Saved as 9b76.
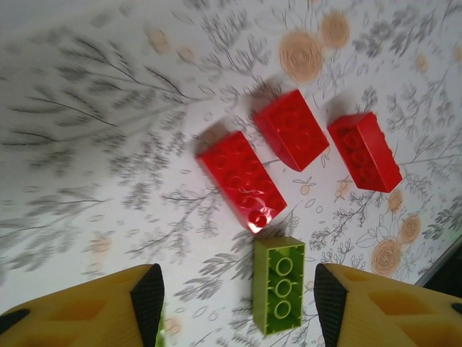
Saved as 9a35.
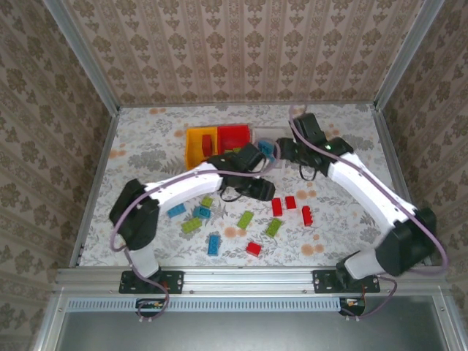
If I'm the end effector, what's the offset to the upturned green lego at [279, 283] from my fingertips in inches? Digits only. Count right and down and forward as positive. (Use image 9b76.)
[+1.2, +3.3, +2.9]
